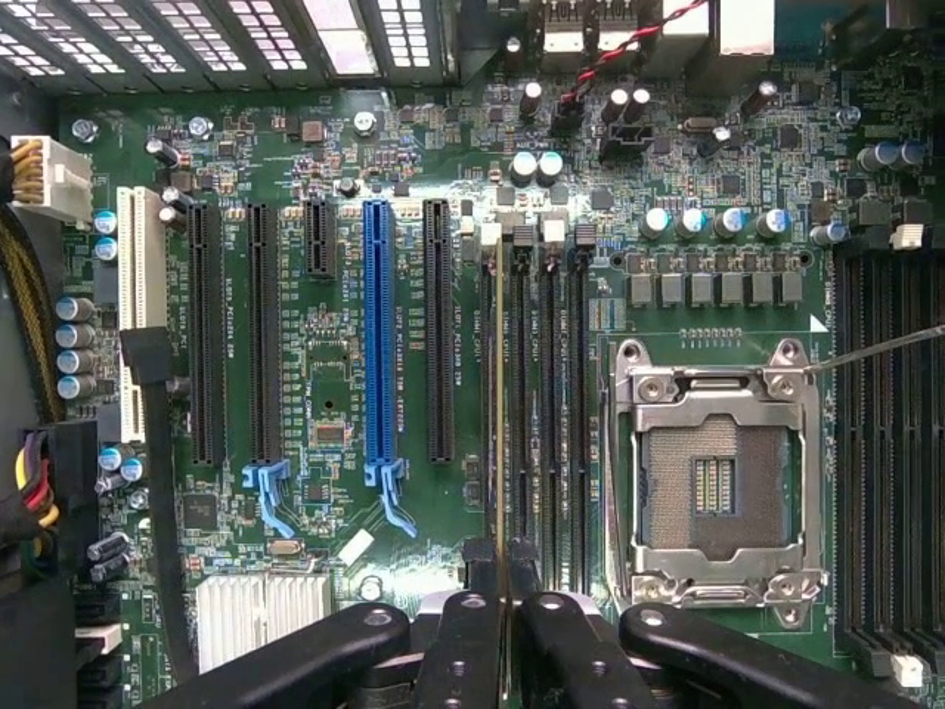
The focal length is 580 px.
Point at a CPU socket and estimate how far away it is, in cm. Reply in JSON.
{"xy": [719, 525], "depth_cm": 20.3}
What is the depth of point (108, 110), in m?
0.21
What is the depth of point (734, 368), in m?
0.20
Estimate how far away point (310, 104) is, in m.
0.21
